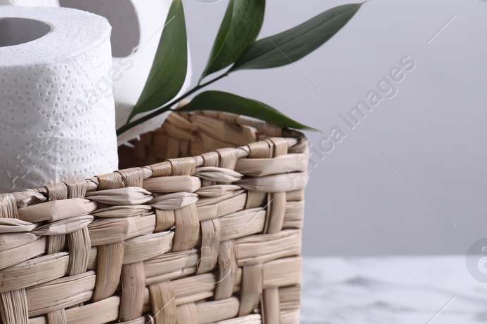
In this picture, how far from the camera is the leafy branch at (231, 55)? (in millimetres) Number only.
644
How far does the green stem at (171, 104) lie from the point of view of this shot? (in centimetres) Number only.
62.8
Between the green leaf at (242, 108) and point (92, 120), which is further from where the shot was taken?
green leaf at (242, 108)
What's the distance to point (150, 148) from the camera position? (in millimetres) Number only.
694
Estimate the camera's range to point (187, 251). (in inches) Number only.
21.7
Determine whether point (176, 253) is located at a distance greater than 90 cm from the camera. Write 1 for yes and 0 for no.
0
